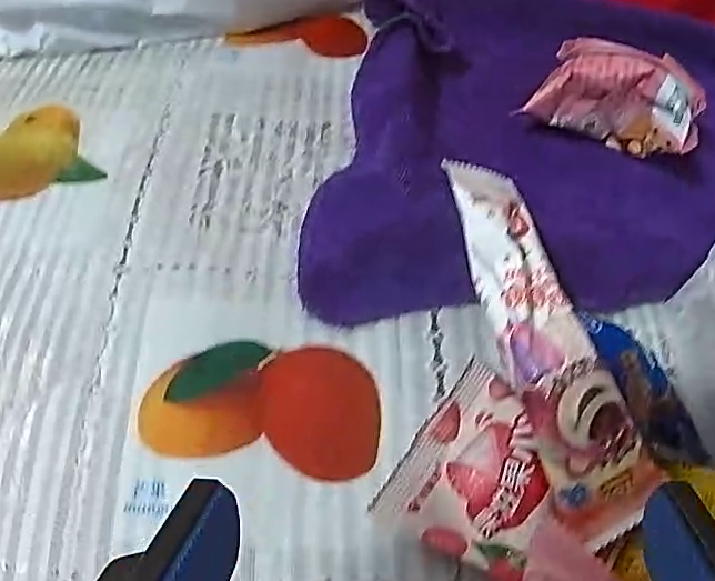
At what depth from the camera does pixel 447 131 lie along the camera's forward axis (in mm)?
318

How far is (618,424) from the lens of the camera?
184mm

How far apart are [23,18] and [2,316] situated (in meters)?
0.19

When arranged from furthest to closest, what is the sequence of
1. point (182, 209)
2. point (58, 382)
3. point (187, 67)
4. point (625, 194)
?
point (187, 67)
point (625, 194)
point (182, 209)
point (58, 382)

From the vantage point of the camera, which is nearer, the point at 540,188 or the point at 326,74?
the point at 540,188

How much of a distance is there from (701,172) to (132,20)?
319 millimetres

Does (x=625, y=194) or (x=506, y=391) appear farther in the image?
(x=625, y=194)

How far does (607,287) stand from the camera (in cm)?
25.0

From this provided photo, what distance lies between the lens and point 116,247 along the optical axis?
10.51 inches

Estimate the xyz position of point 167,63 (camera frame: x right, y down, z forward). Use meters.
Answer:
(-0.106, -0.122, 0.348)

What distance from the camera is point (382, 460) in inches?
8.66

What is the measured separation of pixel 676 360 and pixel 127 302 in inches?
8.49

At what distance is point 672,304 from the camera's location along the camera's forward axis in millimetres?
261

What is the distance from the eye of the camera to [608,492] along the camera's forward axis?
183mm

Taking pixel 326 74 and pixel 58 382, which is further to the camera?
pixel 326 74

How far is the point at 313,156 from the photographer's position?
12.17 inches

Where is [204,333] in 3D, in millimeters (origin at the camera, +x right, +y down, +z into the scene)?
(-56, 15, 244)

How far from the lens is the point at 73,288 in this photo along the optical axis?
0.25 metres

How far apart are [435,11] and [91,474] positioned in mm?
290

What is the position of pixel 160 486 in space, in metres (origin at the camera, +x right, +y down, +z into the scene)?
(-0.065, 0.062, 0.208)

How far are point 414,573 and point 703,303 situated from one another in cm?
14.6

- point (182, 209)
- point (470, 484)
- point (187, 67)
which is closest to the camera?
point (470, 484)

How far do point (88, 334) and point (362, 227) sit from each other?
0.11 metres
